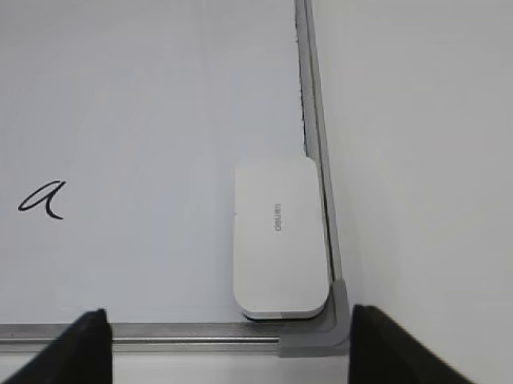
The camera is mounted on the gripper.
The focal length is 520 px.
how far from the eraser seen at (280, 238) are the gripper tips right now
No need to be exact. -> Around 23 cm.
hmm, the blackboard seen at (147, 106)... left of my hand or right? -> Left.
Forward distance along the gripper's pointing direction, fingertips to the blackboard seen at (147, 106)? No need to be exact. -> Around 39 cm.
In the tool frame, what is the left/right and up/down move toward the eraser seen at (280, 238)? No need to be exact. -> Right: 4 cm, down: 7 cm.
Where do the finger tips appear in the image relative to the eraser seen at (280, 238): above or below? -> Below.
